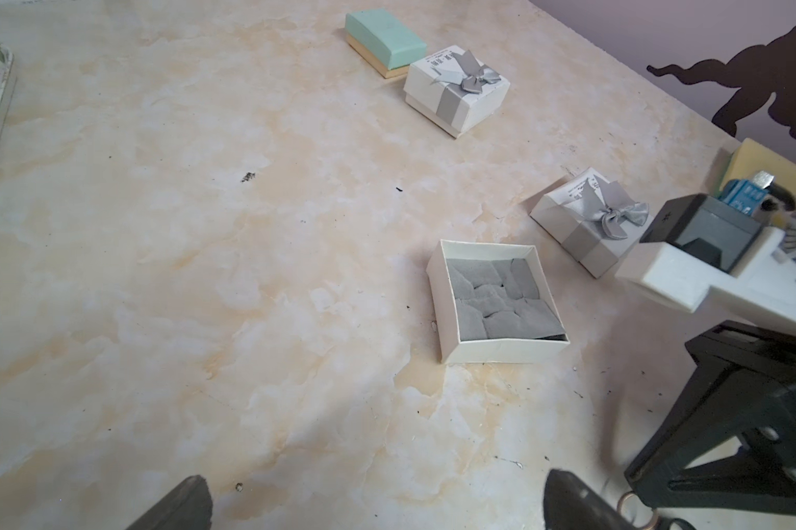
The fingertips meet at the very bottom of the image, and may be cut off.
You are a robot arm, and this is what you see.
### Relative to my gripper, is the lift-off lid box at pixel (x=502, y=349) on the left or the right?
Going by the photo, right.

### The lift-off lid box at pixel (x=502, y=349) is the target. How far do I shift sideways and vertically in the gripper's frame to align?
You'd move 81 millimetres right and 38 millimetres down.

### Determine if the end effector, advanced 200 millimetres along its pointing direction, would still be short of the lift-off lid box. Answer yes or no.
no

